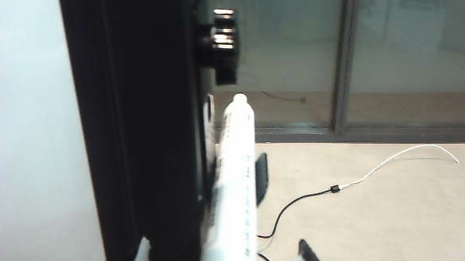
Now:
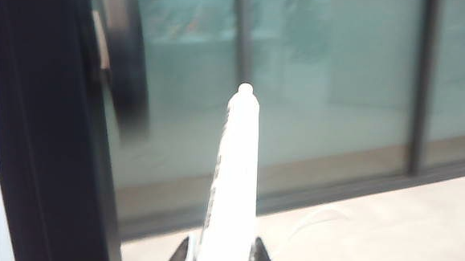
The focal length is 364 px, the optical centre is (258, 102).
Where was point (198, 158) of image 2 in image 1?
[292, 73]
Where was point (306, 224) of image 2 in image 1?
[400, 158]
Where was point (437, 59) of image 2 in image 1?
out of view
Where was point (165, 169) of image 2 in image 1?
[258, 80]
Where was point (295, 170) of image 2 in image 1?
[396, 101]
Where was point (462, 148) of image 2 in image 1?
out of view
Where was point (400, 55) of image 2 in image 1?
out of view
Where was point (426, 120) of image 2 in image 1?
out of view
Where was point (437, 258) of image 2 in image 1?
out of view
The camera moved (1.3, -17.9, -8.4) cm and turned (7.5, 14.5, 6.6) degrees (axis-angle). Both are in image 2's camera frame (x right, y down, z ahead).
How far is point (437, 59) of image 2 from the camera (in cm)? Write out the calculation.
In image 1: out of view, so can't triangulate
Estimated depth: about 200.8 cm
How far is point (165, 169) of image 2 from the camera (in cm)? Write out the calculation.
In image 1: (258, 80)
Lens distortion: small
With the camera's turn undone = (258, 80) rotated by (-7.5, -14.5, -6.6) degrees = (164, 134)
Disparity in y = 134 - 169 = -35 px
Pixels from centre = 134 - 102 = 32 px
Depth = (focal length * move down - pixels from centre * move ahead) / disparity = (364 * (-17.9) - 32 * (-8.4)) / (-35) = (-6515.6 - (-268.8)) / (-35) = -6246.8 / (-35) = 178.5 cm
